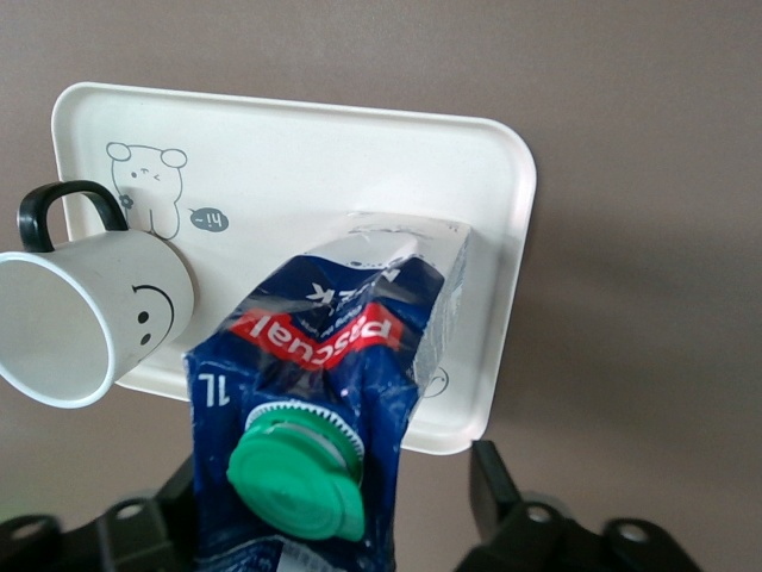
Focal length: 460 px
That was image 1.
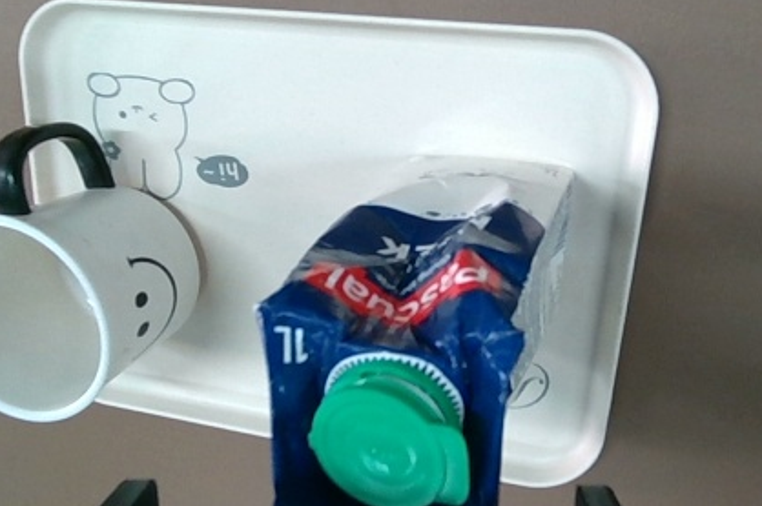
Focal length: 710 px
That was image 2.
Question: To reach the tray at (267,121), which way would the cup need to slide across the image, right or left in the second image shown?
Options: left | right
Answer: right

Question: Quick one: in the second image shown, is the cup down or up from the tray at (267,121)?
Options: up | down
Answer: down

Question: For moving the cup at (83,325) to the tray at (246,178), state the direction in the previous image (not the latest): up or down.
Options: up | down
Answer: up

